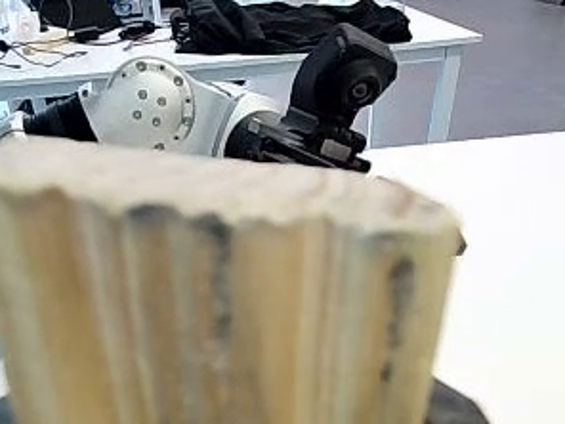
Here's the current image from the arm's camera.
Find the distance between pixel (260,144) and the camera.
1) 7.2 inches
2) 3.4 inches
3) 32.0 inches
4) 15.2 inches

4

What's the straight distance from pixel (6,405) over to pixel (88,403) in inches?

0.7 inches

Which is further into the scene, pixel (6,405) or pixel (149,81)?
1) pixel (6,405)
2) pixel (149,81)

2

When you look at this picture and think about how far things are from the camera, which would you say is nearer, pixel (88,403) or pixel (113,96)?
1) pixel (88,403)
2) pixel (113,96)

1

